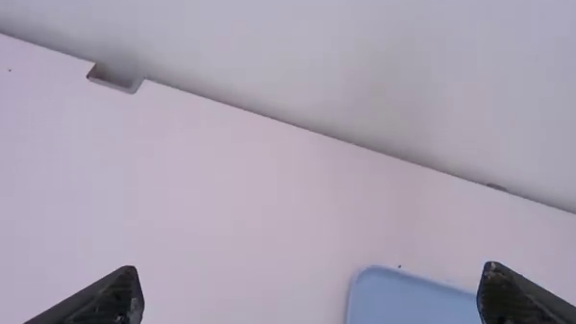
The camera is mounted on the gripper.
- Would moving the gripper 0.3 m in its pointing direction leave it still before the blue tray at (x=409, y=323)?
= No.
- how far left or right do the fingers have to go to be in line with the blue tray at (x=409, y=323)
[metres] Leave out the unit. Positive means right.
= 0.108
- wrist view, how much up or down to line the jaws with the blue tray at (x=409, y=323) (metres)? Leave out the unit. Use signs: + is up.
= -0.281
